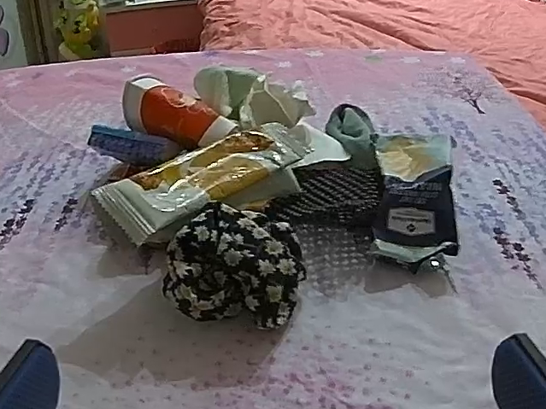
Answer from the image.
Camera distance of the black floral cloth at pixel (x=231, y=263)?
roughly 25.2 cm
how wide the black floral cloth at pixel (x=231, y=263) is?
roughly 6.8 cm
